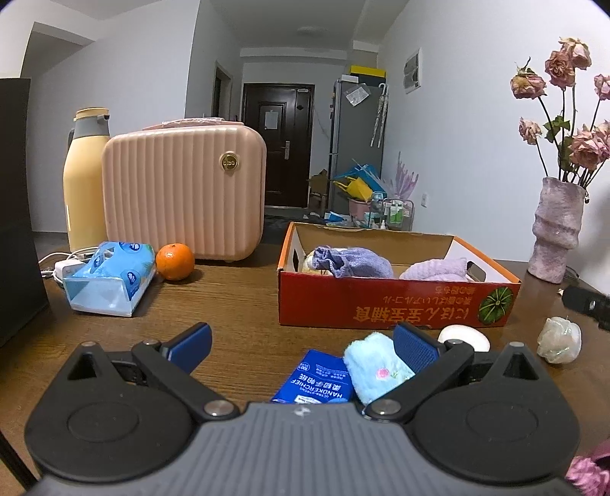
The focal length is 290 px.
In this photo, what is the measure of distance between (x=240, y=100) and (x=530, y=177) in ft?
15.143

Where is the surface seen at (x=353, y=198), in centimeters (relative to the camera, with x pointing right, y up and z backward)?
(49.4, 55.5, -278.1)

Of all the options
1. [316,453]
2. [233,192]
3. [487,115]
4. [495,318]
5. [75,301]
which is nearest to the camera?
[316,453]

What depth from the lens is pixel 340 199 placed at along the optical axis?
3043 mm

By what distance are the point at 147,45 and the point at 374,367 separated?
3305 mm

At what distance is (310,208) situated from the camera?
15.601 ft

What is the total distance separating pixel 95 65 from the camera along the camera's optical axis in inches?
78.52

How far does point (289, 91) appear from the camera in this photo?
4.251m

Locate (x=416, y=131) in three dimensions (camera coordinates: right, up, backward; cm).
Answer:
(88.1, 96.5, -195.6)

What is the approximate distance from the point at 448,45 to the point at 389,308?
1.848 metres

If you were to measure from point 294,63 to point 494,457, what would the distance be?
5.150 m

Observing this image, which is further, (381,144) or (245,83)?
(245,83)

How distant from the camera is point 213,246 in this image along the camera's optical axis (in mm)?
474

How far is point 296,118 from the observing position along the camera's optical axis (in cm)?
442.3

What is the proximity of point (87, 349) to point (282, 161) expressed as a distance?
192.47 inches

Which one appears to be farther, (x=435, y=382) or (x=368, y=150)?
(x=368, y=150)

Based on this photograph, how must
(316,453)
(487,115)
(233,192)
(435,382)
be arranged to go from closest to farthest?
1. (316,453)
2. (435,382)
3. (233,192)
4. (487,115)

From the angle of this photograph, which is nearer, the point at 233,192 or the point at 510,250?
the point at 233,192

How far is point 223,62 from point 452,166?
326.5 centimetres

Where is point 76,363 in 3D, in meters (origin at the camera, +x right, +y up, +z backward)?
(-0.076, -0.036, -0.068)

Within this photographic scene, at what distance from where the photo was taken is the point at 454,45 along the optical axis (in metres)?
1.182

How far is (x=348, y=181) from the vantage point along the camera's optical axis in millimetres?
2834

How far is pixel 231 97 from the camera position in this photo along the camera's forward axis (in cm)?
377.8
